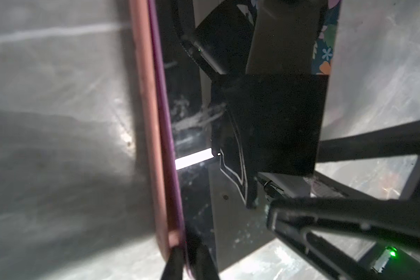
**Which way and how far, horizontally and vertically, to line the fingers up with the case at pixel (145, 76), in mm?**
Needs 13 millimeters left and 68 millimeters up to point at the case at pixel (145, 76).

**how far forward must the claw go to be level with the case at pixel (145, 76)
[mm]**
Close to 8 millimeters.

